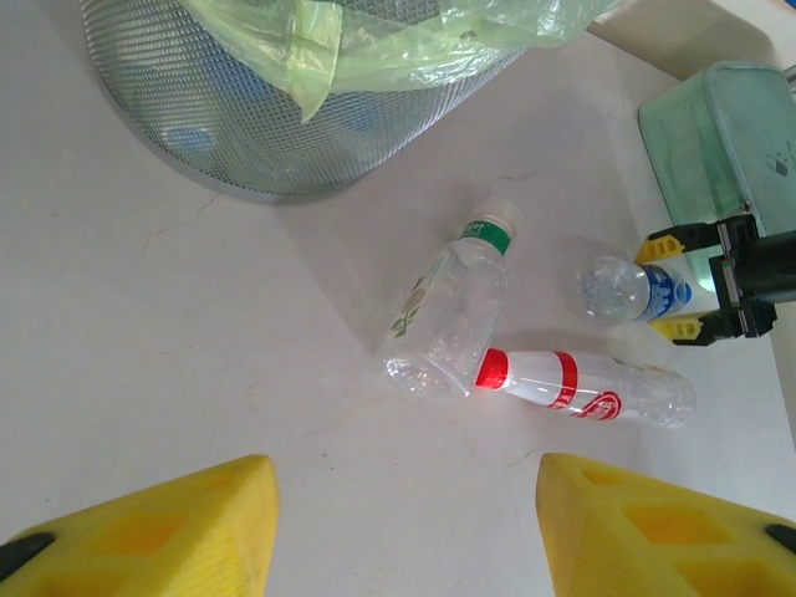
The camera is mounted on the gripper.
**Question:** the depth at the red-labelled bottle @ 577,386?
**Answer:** About 37.5 cm.

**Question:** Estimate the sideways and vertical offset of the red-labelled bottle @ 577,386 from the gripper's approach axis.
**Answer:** 13.4 cm to the right / 15.2 cm down.

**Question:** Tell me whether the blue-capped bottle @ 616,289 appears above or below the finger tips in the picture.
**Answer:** Above.

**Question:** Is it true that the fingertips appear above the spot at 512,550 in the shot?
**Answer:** Yes.

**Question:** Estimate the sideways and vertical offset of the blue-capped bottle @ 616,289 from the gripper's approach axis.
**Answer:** 18.7 cm to the right / 10.6 cm down.

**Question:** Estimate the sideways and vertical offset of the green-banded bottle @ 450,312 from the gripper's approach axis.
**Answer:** 3.2 cm to the right / 8.0 cm down.

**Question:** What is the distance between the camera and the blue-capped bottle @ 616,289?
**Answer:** About 42.8 cm.

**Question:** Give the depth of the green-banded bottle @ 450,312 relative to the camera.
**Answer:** About 32.9 cm.

